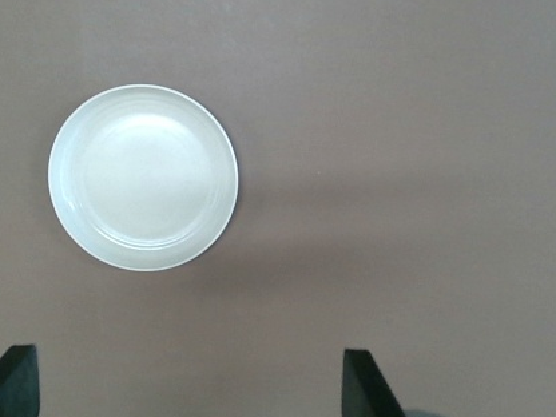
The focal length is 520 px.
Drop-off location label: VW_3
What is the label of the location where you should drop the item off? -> The drop-off location label is VW_3.
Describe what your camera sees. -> A round white plate sits on a plain brownish-grey surface, with dark gripper fingers showing at the bottom edge.
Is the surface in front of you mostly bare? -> Yes, mostly bare.
Estimate how far from the lens the beige plate at x=145, y=177 is. Tell me briefly. -> Depth: 54.6 centimeters.
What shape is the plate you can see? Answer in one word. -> Round
Estimate the real-world distance between the beige plate at x=145, y=177 and point x=464, y=223. Tell me briefly. -> approx 35.0 centimeters
